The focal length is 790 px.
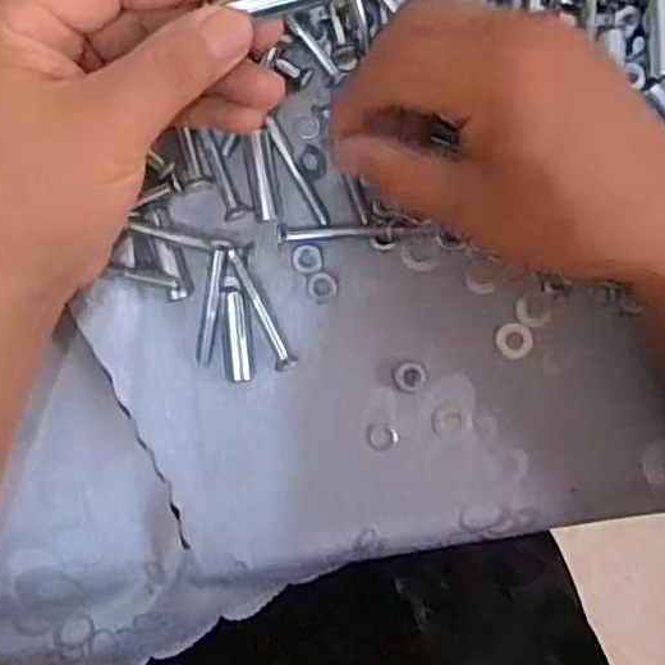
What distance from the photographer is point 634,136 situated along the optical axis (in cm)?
27.2

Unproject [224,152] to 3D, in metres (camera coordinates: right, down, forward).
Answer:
(-0.047, -0.078, 0.336)

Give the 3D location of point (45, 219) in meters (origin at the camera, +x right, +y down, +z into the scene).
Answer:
(-0.088, -0.035, 0.238)

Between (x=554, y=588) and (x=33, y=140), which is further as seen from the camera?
(x=554, y=588)

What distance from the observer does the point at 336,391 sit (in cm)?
34.6

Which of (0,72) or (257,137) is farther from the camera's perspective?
(257,137)

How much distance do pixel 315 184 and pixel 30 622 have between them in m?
0.231

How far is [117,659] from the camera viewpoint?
36.5 cm

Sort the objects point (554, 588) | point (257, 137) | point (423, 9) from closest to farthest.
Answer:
point (423, 9) < point (257, 137) < point (554, 588)

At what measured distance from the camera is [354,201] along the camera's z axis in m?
0.341

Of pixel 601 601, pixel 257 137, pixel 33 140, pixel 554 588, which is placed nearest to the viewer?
pixel 33 140

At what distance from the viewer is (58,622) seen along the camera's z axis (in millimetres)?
358

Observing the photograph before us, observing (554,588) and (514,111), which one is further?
(554,588)

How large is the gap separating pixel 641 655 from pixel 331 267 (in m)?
1.079

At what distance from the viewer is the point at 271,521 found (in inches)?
13.67

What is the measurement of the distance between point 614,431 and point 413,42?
0.197 meters

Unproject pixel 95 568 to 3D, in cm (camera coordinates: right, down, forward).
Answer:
(-10.2, 10.1, 34.3)

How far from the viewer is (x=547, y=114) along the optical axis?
24.8 cm

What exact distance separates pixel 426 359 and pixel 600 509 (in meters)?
0.105

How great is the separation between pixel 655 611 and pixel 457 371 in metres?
0.996

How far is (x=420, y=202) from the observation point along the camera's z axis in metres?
0.282

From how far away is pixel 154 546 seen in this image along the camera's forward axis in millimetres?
341

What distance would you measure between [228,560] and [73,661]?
0.090 meters
